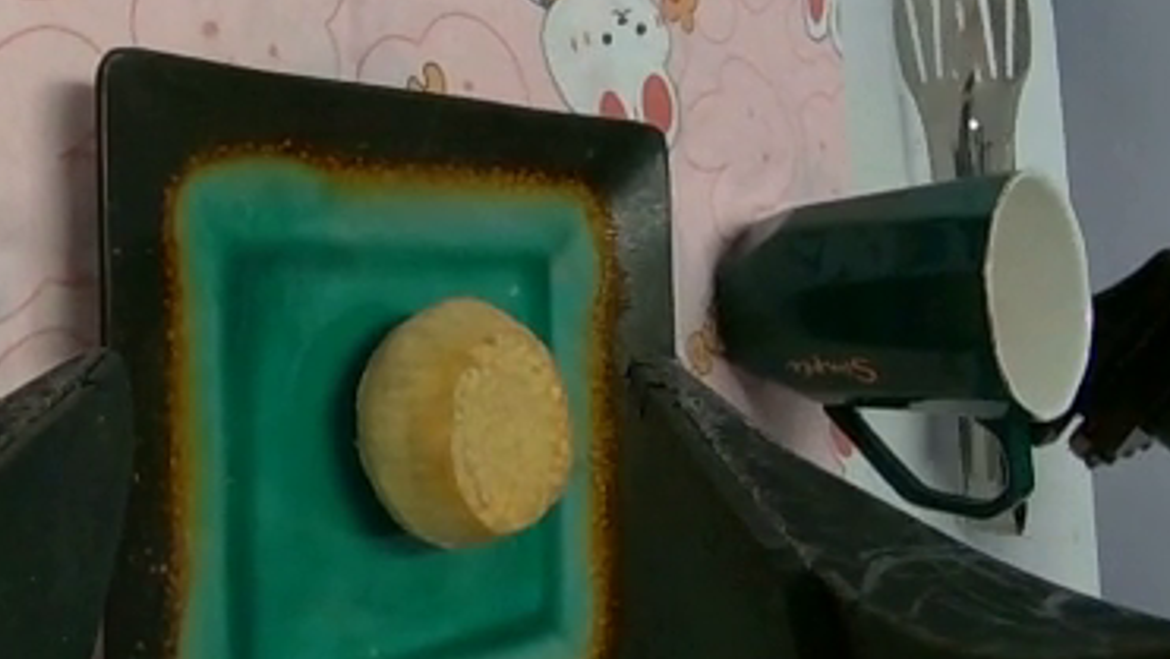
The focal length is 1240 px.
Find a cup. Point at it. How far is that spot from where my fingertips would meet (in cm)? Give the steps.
Where the fingertips would meet: at (373, 385), depth ≈ 14.9 cm
Cup: at (941, 297), depth ≈ 39.6 cm
Forward = object depth − fingertip depth = 39.6 − 14.9 = 24.7 cm
Right of the fingertips ≈ 17.3 cm
Down from the fingertips ≈ 0.0 cm
Distance = √(forward² + right² + down²) = √(24.7² + 17.3² + 0.0²) = 30.2 cm
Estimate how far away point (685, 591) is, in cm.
11.3
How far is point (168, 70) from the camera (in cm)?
29.1
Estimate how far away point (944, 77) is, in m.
0.619
